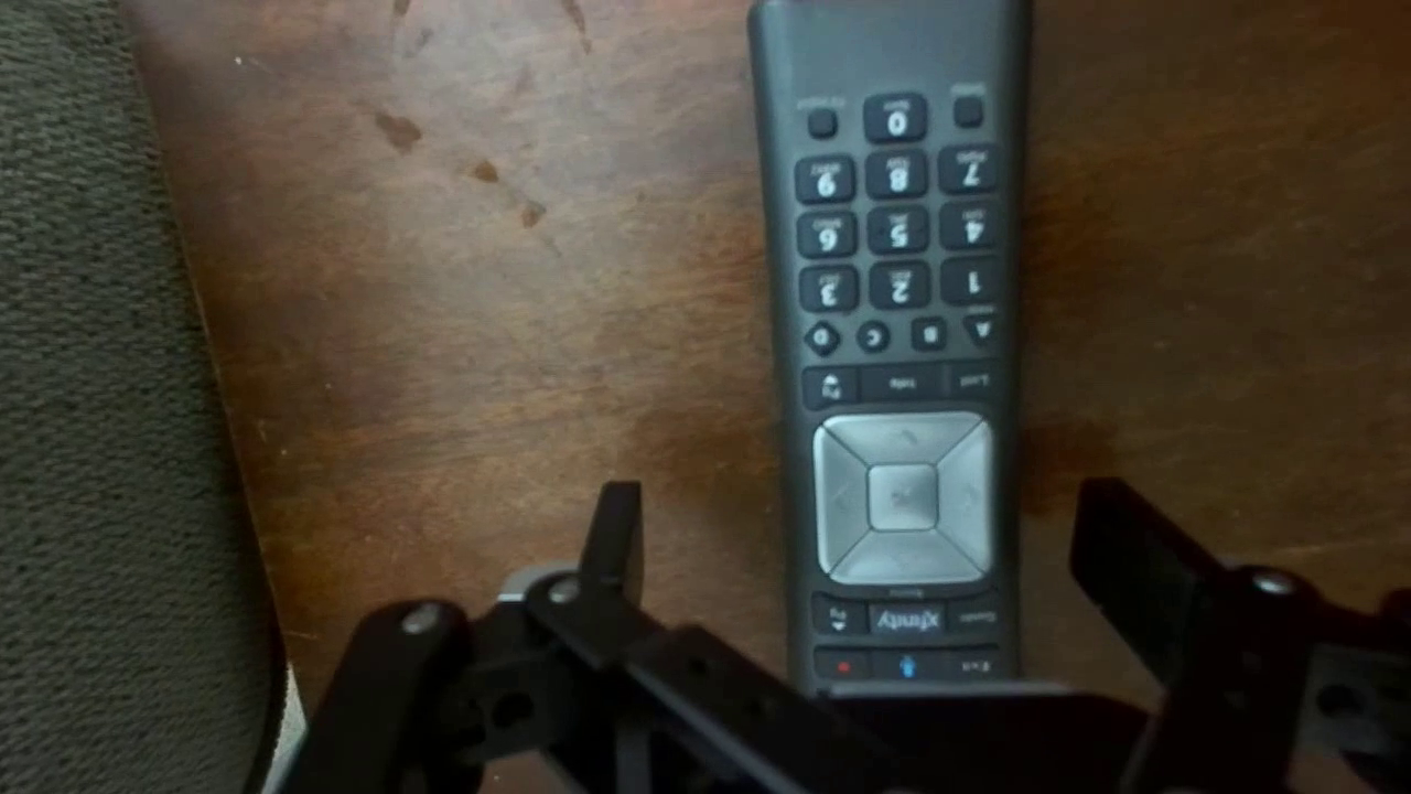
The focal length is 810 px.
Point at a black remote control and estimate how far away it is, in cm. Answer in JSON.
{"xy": [889, 75], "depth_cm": 14.6}
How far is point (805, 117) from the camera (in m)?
0.15
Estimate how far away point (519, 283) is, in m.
0.19
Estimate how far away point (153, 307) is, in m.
0.20
